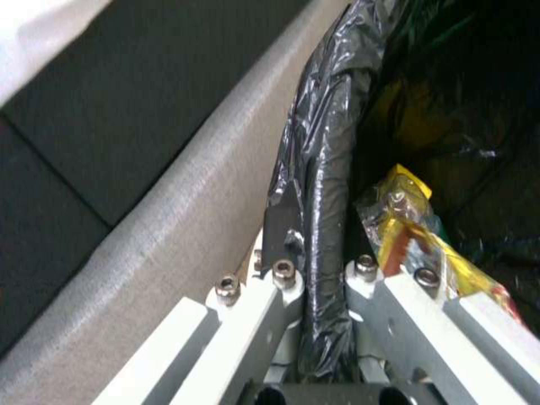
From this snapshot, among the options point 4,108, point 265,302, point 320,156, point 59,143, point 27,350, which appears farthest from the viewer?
point 27,350

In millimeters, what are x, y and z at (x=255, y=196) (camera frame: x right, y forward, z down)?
(-20, 412, -9)

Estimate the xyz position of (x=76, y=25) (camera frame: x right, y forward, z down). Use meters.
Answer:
(-0.126, 0.176, -0.089)

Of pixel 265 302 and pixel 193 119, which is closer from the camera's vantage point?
pixel 265 302

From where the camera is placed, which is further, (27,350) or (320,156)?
(27,350)

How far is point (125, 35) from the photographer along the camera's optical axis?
22.2 centimetres

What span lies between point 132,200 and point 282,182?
0.213 metres

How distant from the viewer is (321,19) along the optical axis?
1.369 ft

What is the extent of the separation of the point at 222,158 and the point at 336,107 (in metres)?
0.225

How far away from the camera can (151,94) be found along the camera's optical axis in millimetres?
259

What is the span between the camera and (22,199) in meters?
0.209

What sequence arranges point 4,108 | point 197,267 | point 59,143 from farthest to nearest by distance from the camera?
point 197,267, point 59,143, point 4,108

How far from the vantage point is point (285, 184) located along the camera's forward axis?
13.1 cm

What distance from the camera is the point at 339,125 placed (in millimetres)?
109

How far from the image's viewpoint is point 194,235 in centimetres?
32.2

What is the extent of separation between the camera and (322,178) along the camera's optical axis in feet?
0.347

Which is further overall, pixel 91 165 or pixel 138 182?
pixel 138 182

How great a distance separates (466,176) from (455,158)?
1.5cm

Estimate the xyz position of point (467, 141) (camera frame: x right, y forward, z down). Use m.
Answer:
(0.153, 0.206, -0.037)

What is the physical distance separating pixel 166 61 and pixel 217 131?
0.085 metres

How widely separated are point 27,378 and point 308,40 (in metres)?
0.437

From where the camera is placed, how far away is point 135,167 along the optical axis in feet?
0.897

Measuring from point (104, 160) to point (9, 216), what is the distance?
0.074 m
